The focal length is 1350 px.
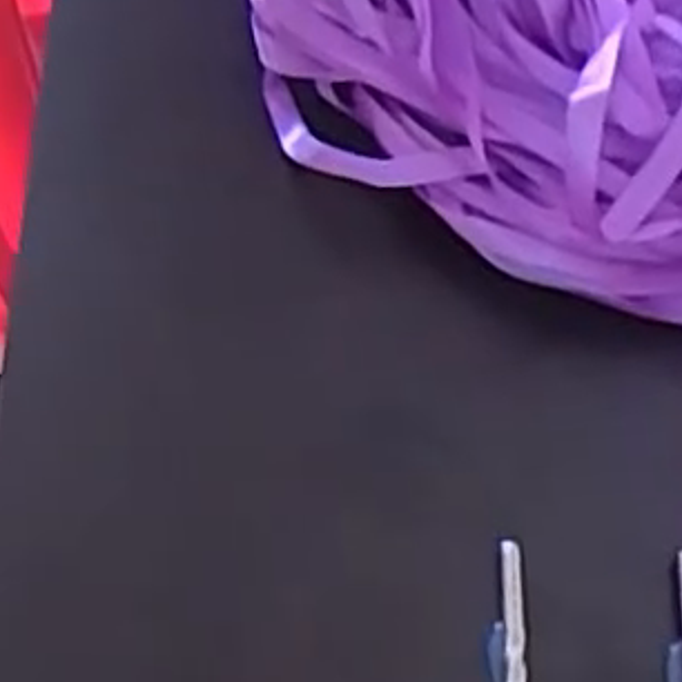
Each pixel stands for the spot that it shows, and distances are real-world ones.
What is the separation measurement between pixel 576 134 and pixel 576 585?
128 mm

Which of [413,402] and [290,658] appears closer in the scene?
[290,658]

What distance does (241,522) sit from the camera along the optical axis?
0.399m

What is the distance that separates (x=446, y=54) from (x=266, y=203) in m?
0.076

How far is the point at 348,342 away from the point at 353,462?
0.041 meters

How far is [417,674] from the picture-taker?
1.228 ft

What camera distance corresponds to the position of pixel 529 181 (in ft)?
1.393

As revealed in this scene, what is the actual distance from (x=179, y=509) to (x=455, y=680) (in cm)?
9.4

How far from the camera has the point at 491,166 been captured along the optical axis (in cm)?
42.9

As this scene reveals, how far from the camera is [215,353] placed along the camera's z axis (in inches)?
16.81

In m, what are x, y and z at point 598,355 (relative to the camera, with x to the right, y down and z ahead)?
(0.079, 0.005, 0.432)

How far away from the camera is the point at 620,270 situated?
42.5 cm

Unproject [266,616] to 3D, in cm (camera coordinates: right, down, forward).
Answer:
(-2.1, 7.9, 38.4)

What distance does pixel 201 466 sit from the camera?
408 mm

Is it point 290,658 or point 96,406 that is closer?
point 290,658

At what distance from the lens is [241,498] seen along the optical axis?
1.324 ft

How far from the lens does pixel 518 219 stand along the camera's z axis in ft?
1.394

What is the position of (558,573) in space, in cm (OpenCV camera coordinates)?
(6.1, 6.7, 39.6)

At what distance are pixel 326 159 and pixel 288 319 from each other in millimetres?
52

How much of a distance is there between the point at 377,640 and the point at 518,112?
164 mm
